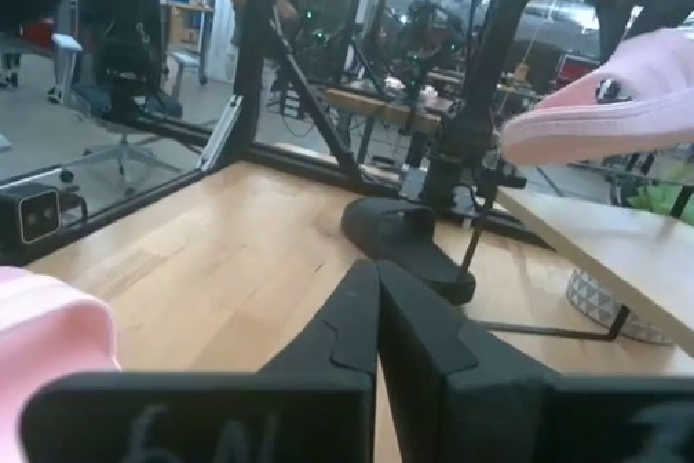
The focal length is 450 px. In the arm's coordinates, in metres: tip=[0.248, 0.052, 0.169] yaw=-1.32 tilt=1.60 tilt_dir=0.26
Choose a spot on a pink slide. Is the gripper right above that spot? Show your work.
Pink slide: pixel (4, 331)
Where the gripper would land: below the image
Gap right in the image ~ -0.152 m
Gap up in the image ~ 0.098 m
Image right, in the arm's axes = (cos(yaw), sin(yaw)) = (cos(-1.32), sin(-1.32)) = (0.248, -0.969)
Image up, in the arm's axes = (-sin(yaw), cos(yaw)) = (0.969, 0.248)
Move = gap right * image right + gap up * image up = -0.152 * (0.248, -0.969) + 0.098 * (0.969, 0.248) = (0.057, 0.172) m
Goal = tip + move = (0.248, 0.052) + (0.057, 0.172) = (0.305, 0.224) m
Length of the move = sqrt(0.057**2 + 0.172**2) = 0.181 m
Lined up (within 0.02 m)? 0.181 >= 0.02, so no
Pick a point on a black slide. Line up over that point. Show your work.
Black slide: pixel (387, 223)
Where the gripper would land: below the image
Gap right in the image ~ 0.094 m
Gap up in the image ~ 0.412 m
Image right, in the arm's axes = (cos(yaw), sin(yaw)) = (cos(-1.32), sin(-1.32)) = (0.248, -0.969)
Image up, in the arm's axes = (-sin(yaw), cos(yaw)) = (0.969, 0.248)
Move = gap right * image right + gap up * image up = 0.094 * (0.248, -0.969) + 0.412 * (0.969, 0.248) = (0.423, 0.011) m
Goal = tip + move = (0.248, 0.052) + (0.423, 0.011) = (0.671, 0.063) m
Length of the move = sqrt(0.423**2 + 0.011**2) = 0.423 m
Lined up before the move (within 0.02 m)? 0.423 >= 0.02, so no
